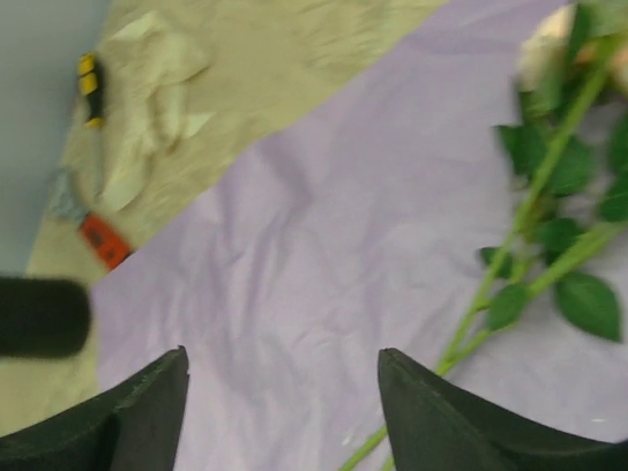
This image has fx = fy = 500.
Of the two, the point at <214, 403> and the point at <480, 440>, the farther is the point at <214, 403>.
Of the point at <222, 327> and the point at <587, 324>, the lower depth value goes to the point at <587, 324>.
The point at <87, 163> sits 24.4 inches from the camera.
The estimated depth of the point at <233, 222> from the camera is 17.2 inches.
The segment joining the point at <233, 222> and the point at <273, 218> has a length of 1.8 inches.
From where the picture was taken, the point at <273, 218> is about 16.2 inches away.
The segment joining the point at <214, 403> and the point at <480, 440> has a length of 15.1 inches.
